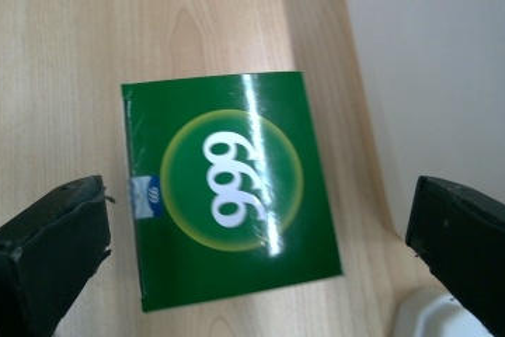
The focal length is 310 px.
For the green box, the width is 73 mm.
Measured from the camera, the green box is 111 mm away.
